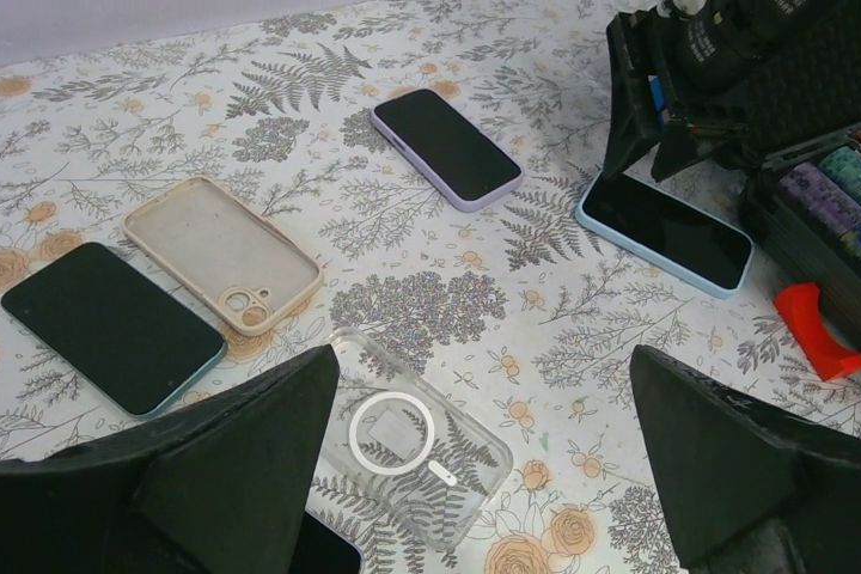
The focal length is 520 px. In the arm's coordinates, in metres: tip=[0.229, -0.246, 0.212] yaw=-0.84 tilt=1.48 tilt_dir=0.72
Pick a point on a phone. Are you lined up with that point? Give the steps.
Phone: at (451, 152)
Going straight down, the gripper lands at: (435, 509)
Offset right in the image ≈ -0.003 m
Offset up in the image ≈ 0.299 m
Image right, in the arm's axes = (cos(yaw), sin(yaw)) = (cos(-0.84), sin(-0.84)) = (0.667, -0.745)
Image up, in the arm's axes = (-sin(yaw), cos(yaw)) = (0.745, 0.667)
Move = offset right × image right + offset up × image up = -0.003 × (0.667, -0.745) + 0.299 × (0.745, 0.667) = (0.221, 0.202) m
Goal = tip + move = (0.229, -0.246) + (0.221, 0.202) = (0.450, -0.044) m
Distance to move = √(0.221² + 0.202²) = 0.299 m
Lined up (within 0.02 m)? 0.299 ≥ 0.02, so no
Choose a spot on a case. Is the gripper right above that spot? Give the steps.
Case: at (219, 248)
Going straight down, the gripper lands at: (435, 509)
Offset right in the image ≈ -0.173 m
Offset up in the image ≈ 0.180 m
Image right, in the arm's axes = (cos(yaw), sin(yaw)) = (cos(-0.84), sin(-0.84)) = (0.667, -0.745)
Image up, in the arm's axes = (-sin(yaw), cos(yaw)) = (0.745, 0.667)
Move = offset right × image right + offset up × image up = -0.173 × (0.667, -0.745) + 0.180 × (0.745, 0.667) = (0.019, 0.249) m
Goal = tip + move = (0.229, -0.246) + (0.019, 0.249) = (0.248, 0.003) m
Distance to move = √(0.019² + 0.249²) = 0.250 m
Lined up (within 0.02 m)? 0.250 ≥ 0.02, so no
